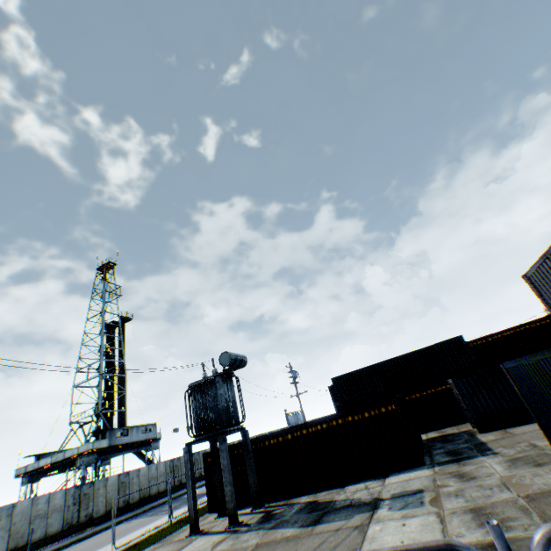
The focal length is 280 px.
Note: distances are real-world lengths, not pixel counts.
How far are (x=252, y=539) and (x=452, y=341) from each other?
22008 mm

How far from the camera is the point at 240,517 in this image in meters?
13.2

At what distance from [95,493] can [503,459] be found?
104 feet

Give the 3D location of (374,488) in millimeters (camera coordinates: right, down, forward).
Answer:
(4042, 8759, 11497)

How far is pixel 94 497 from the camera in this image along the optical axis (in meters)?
25.4

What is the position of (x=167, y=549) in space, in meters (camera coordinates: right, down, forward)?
(-4.45, 11.30, 11.58)

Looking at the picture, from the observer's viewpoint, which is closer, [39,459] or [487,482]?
[487,482]

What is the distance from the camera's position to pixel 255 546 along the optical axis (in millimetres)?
9127

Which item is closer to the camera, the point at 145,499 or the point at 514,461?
the point at 514,461

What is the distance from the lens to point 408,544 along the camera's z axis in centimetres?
174

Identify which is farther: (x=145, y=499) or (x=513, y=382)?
(x=145, y=499)

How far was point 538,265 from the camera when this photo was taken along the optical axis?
34.9ft

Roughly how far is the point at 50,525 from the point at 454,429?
1232 inches

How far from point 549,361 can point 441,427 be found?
703 inches

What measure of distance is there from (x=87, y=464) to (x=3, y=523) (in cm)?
1104

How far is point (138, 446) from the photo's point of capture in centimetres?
3824

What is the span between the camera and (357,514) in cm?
921

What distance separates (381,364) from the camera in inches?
1029

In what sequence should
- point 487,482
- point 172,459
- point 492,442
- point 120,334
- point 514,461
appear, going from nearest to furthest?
point 487,482 < point 514,461 < point 492,442 < point 172,459 < point 120,334

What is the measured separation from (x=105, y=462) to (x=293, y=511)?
42.3 m

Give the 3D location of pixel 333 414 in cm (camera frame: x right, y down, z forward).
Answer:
(314, 755, 1512)

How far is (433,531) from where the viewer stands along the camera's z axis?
6.73 metres

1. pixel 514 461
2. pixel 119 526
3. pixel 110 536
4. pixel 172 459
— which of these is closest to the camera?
pixel 514 461
